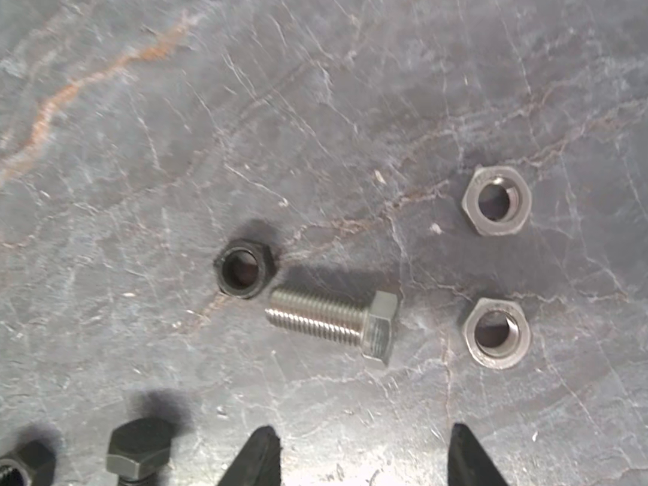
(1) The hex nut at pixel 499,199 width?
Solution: 2.5 cm
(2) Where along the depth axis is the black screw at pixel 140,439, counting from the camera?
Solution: 15.7 cm
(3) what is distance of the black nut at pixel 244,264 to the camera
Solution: 16.5 cm
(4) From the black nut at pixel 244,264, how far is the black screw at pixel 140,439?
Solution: 7.4 cm
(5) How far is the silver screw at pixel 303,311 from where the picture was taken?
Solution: 15.2 cm
